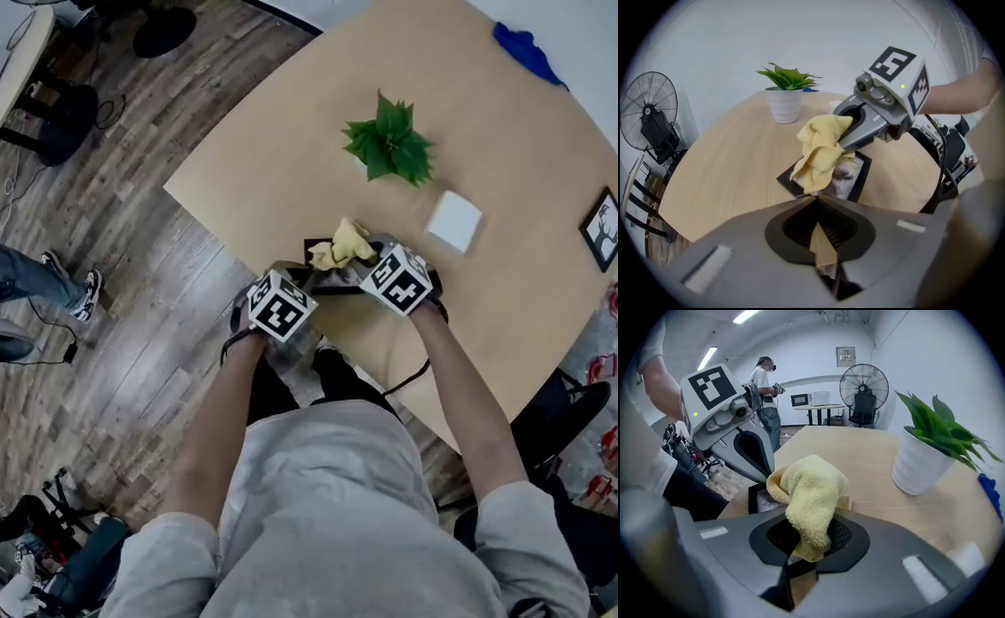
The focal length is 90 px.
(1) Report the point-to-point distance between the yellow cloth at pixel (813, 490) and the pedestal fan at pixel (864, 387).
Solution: 1.9m
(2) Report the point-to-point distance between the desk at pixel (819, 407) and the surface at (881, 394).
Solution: 1.2m
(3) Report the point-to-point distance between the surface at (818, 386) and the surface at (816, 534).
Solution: 2.8m
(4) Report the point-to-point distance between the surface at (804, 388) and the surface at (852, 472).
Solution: 2.8m
